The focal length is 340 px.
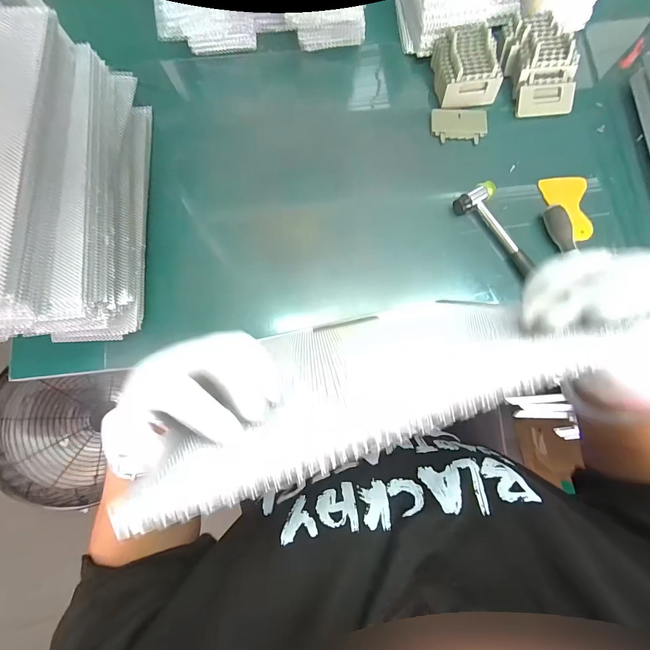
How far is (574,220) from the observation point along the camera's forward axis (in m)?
0.496

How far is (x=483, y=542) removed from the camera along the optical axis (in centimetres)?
23.3

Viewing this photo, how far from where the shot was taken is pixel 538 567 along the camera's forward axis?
0.211 metres

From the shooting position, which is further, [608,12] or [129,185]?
[608,12]

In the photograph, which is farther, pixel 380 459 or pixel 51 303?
pixel 51 303

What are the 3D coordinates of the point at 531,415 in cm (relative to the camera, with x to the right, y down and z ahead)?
(37.8, 16.5, 61.8)

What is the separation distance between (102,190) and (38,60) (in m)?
0.131

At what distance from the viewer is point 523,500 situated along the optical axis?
247 millimetres

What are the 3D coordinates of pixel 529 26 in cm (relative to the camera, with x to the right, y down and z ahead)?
(30.6, -44.6, 50.5)

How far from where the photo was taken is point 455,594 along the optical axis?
0.210m

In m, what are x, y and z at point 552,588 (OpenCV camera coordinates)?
(0.133, 0.155, 0.199)

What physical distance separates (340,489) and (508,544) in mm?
121

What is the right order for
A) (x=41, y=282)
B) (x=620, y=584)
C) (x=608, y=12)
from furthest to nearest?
(x=608, y=12), (x=41, y=282), (x=620, y=584)

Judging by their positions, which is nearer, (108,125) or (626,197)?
(108,125)

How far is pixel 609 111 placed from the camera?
0.554 m

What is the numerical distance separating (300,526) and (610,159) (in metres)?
0.729

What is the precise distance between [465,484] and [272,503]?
16.5cm

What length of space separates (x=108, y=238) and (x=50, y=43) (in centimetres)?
20.9

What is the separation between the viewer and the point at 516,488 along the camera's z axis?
25.7 centimetres

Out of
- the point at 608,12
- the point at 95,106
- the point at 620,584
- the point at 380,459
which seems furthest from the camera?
the point at 608,12

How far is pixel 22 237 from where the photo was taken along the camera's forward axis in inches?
13.48

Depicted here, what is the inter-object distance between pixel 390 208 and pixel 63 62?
0.567 metres

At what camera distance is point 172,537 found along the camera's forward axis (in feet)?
1.129
